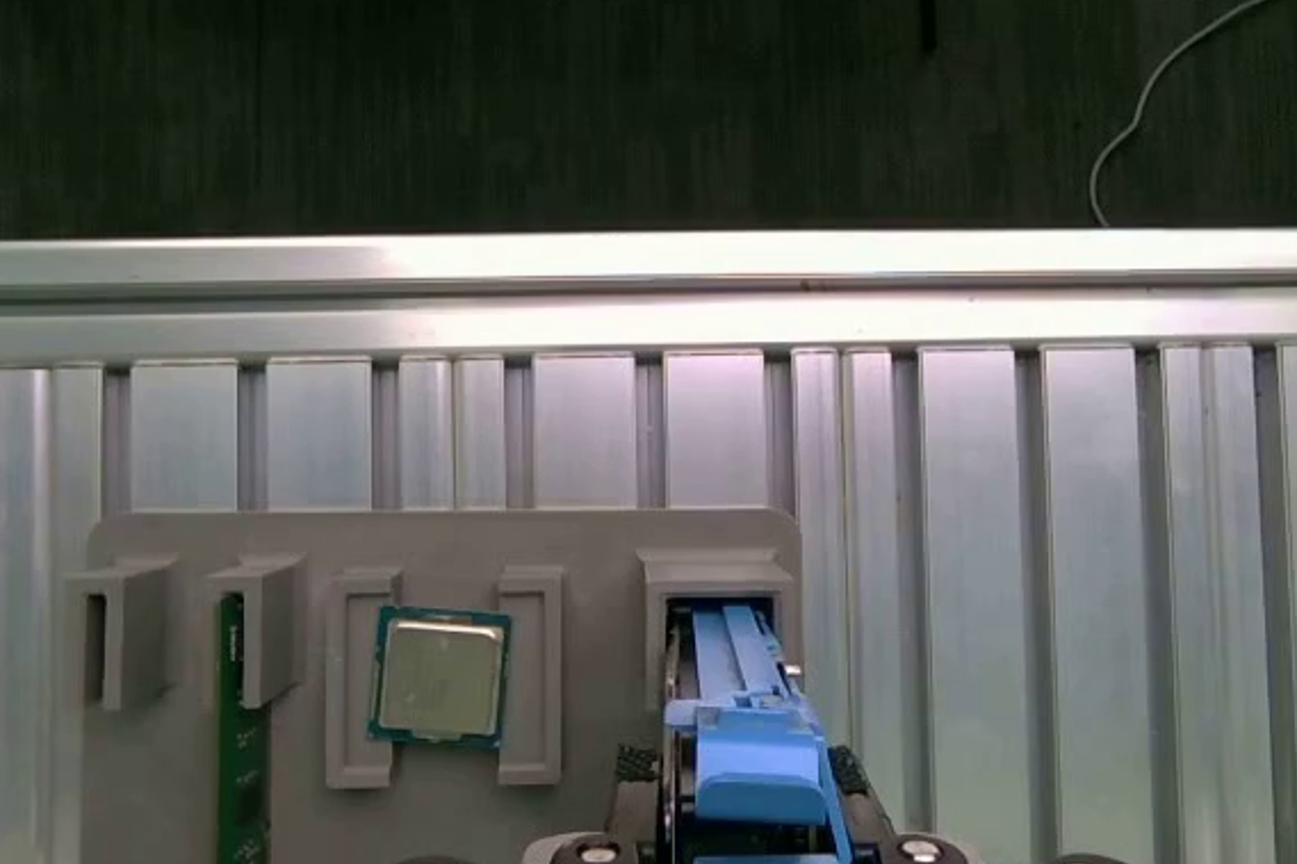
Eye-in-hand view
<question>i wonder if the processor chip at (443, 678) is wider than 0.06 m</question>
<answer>no</answer>
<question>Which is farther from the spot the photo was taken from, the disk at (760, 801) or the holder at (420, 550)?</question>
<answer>Looks like the holder.</answer>
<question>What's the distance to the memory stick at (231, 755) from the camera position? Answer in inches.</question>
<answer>Roughly 9 in from the viewpoint.</answer>
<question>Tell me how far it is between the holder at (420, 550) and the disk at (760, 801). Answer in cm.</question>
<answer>roughly 17 cm</answer>
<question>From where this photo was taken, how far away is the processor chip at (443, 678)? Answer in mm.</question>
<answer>Around 248 mm.</answer>
